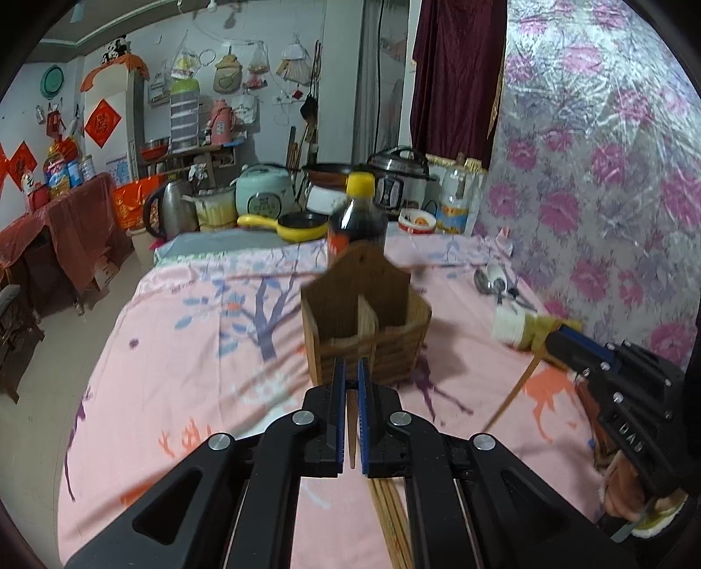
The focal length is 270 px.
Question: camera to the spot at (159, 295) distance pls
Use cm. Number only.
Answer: 49.6

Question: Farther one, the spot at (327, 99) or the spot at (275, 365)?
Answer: spot at (327, 99)

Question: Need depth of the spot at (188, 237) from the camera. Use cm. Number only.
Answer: 75.3

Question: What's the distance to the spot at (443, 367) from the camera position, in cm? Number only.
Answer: 40.2

